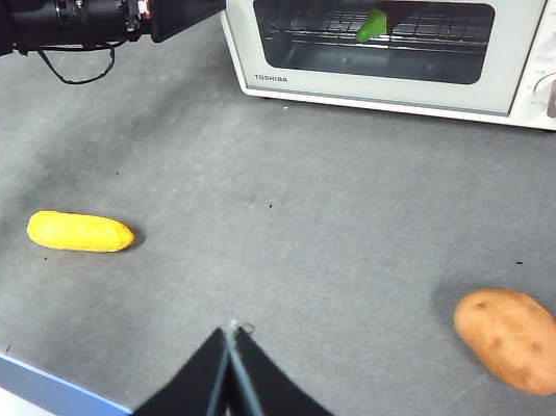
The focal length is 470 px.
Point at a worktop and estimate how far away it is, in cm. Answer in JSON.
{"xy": [327, 240], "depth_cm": 49.5}
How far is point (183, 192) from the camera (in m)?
0.57
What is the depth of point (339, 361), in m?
0.43
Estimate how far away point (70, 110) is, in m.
0.69
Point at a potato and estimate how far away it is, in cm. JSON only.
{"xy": [511, 337], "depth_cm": 35.7}
